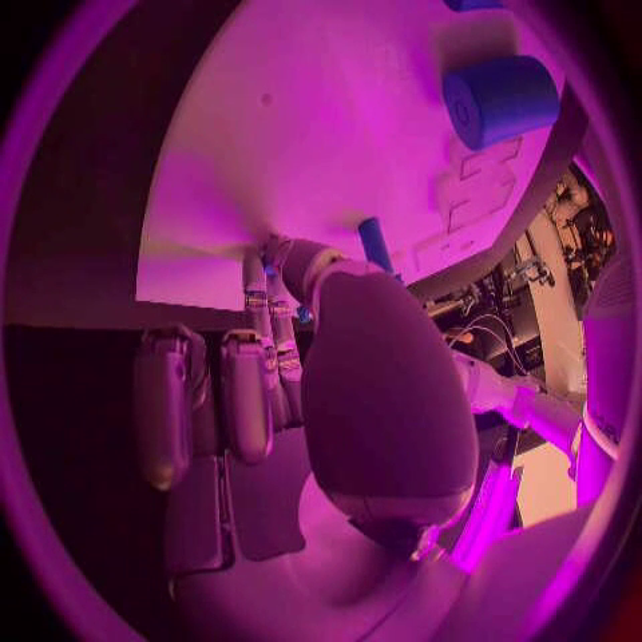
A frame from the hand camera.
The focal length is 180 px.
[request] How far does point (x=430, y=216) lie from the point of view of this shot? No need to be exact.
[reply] 0.14 meters from the camera.
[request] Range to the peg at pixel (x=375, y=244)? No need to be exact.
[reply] 0.12 meters from the camera.
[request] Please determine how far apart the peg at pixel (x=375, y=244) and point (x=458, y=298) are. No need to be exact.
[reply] It comes to 1.73 meters.
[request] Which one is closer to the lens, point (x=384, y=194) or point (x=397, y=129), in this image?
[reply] Point (x=397, y=129) is nearer the lens.
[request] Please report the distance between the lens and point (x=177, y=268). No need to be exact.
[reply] Its depth is about 0.12 meters.
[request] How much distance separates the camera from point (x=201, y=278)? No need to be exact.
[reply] It's roughly 0.15 meters from the lens.
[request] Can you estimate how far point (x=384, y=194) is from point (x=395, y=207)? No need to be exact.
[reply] Looks like 0.02 meters.
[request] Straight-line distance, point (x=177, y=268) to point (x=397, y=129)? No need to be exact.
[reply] I get 0.17 meters.
